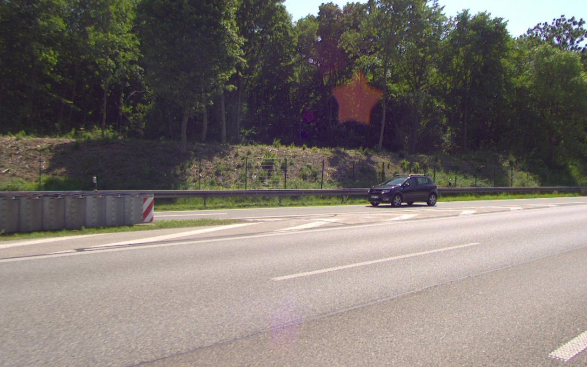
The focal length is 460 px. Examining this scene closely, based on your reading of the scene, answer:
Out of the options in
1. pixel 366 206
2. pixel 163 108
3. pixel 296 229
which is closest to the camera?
pixel 296 229

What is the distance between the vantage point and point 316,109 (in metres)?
53.6

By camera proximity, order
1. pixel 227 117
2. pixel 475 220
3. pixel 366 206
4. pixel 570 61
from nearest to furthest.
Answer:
pixel 475 220 < pixel 366 206 < pixel 227 117 < pixel 570 61

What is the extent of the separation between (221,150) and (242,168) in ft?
8.61

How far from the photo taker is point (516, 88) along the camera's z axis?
62.2 m

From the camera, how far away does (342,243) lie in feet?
33.1

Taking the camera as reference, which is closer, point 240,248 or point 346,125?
point 240,248

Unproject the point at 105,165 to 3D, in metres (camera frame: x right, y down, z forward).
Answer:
(-10.50, -0.95, 25.66)

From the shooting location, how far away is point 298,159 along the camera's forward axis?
31848 millimetres

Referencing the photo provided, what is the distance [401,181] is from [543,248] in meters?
15.2

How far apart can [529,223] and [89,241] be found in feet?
42.4

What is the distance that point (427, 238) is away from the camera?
11.0m

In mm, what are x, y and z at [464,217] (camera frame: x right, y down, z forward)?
(6202, 1193, 16896)

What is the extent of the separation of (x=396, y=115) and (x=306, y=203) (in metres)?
32.6

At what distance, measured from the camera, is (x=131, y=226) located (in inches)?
488

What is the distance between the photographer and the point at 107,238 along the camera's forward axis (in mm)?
10580

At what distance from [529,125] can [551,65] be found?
11.3 meters

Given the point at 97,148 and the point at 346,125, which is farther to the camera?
the point at 346,125

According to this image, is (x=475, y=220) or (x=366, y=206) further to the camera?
(x=366, y=206)

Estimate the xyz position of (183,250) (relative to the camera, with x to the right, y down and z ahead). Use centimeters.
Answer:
(-213, 124, 896)

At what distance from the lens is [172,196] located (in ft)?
65.5

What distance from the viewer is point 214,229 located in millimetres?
12605

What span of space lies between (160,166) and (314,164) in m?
10.5
